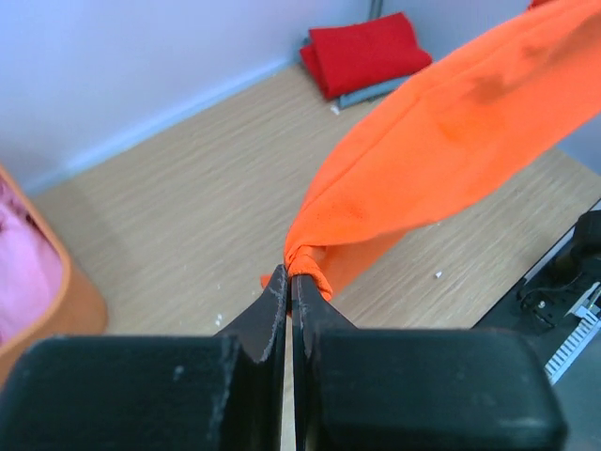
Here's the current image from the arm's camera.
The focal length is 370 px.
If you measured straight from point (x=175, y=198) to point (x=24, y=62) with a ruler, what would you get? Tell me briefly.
12.3 inches or so.
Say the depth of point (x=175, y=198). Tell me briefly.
28.0 inches from the camera.
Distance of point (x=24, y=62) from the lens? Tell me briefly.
Point (x=24, y=62) sits about 22.8 inches away.
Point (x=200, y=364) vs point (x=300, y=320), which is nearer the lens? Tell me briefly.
Point (x=200, y=364), I think.
